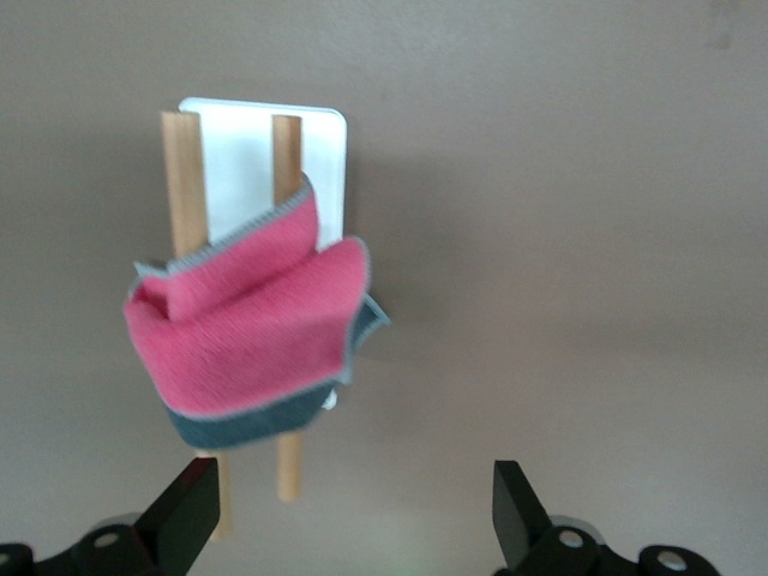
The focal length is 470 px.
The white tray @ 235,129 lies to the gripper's left.
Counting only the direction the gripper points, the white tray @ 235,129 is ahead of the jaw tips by 151 mm.
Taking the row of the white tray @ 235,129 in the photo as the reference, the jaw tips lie below it.
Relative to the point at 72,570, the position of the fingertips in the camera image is higher.
